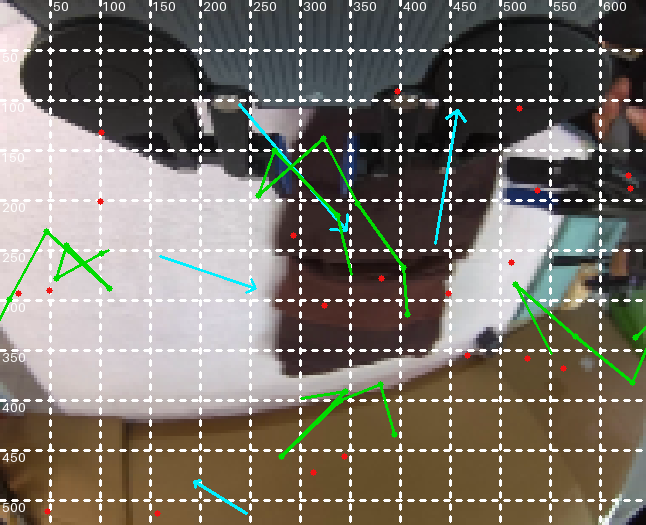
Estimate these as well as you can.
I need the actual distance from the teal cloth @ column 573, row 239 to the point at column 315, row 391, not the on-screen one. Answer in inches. 27.1
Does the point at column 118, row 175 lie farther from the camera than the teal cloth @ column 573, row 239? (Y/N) N.
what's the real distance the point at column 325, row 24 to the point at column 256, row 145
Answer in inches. 2.3
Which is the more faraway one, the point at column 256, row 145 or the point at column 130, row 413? point at column 130, row 413
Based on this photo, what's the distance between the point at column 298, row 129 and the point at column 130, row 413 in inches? 16.0
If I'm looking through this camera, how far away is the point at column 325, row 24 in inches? 1.5
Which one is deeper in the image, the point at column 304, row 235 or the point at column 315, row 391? point at column 315, row 391
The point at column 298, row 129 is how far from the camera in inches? 7.9
